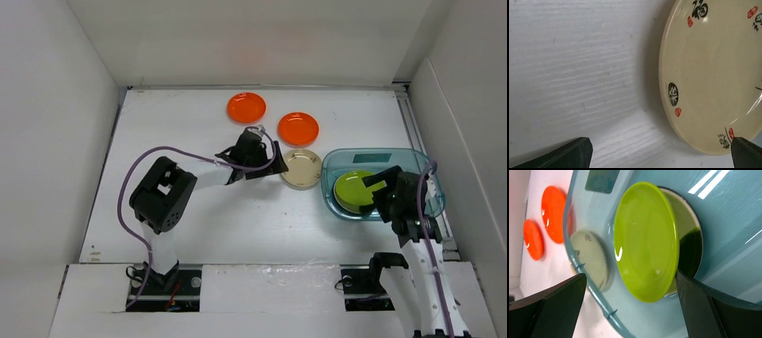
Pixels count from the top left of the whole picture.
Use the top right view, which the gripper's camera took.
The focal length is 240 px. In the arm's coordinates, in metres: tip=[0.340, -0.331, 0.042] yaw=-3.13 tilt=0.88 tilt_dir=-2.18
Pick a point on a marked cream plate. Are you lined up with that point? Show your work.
Marked cream plate: pixel (725, 58)
Spot straight below the gripper: (638, 131)
Gap right in the picture ≈ 0.085 m
Gap up in the picture ≈ 0.052 m
Picture right, in the arm's axes = (cos(yaw), sin(yaw)) = (cos(-3.13), sin(-3.13)) = (-1.000, -0.012)
Picture up, in the arm's axes = (-sin(yaw), cos(yaw)) = (0.012, -1.000)
Move = gap right · picture right + gap up · picture up = 0.085 · (-1.000, -0.012) + 0.052 · (0.012, -1.000) = (-0.084, -0.053) m
New position = tip + move = (0.340, -0.331) + (-0.084, -0.053) = (0.256, -0.384) m
Distance to move = √((-0.084)² + (-0.053)²) = 0.099 m
Lined up (within 0.02 m)? 0.099 ≥ 0.02, so no
